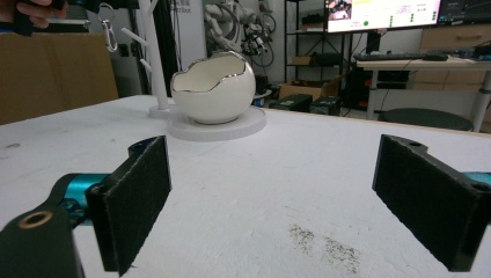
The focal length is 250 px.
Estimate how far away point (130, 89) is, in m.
2.412
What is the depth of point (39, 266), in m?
0.041
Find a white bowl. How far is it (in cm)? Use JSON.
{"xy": [219, 92], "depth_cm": 35.0}
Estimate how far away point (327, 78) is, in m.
3.024
